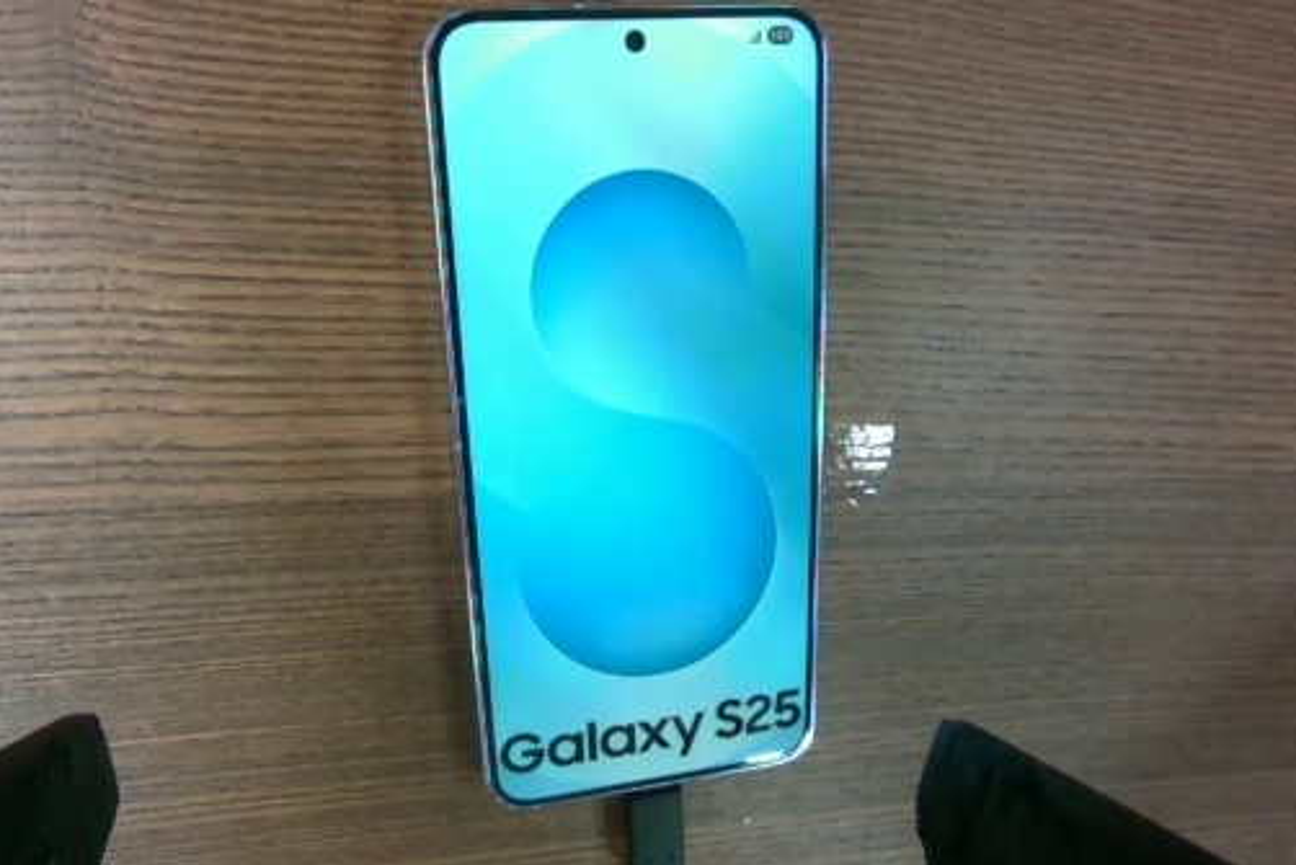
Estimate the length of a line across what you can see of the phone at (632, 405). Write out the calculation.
Actual size ≈ 7.0 cm
Edge pixels: (454, 408), (821, 403)
Size in pixels = √((821 - 454)² + (408 - 403)²) = 367 px
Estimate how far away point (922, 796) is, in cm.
9.7
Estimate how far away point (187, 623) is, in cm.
15.3
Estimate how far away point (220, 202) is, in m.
0.14
